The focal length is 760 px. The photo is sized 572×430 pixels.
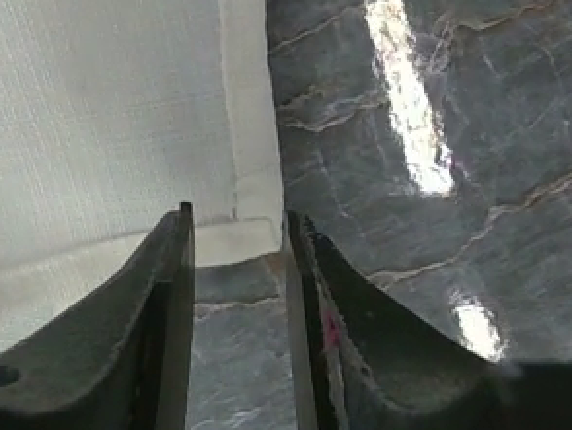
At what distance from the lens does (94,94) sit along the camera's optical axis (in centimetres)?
16.2

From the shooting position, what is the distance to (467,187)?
170 millimetres

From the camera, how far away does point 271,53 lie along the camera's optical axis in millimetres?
160

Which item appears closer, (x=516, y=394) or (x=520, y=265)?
(x=516, y=394)

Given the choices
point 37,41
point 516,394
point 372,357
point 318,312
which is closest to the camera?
point 516,394

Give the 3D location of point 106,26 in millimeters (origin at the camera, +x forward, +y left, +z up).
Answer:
(157, 38, 40)

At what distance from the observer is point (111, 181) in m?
0.168

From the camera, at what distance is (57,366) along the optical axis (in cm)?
7.9

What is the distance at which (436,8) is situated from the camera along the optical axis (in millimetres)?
158

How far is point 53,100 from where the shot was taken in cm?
16.2

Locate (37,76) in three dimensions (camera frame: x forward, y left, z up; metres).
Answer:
(0.160, 0.054, 0.030)

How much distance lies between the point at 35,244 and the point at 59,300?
0.014 metres

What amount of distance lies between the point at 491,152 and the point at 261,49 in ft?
0.180

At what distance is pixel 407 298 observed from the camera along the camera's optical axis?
17.8 centimetres

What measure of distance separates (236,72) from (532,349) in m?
0.093

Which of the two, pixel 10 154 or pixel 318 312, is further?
pixel 10 154

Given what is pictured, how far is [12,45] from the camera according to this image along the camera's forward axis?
0.158m

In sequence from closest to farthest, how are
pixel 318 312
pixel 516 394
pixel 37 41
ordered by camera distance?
pixel 516 394 → pixel 318 312 → pixel 37 41

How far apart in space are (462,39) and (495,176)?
3.1 centimetres

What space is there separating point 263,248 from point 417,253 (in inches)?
1.36

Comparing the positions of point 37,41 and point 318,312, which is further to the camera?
point 37,41

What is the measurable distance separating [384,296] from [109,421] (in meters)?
0.045

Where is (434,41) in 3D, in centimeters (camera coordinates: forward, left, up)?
(16.0, -3.2, 3.7)
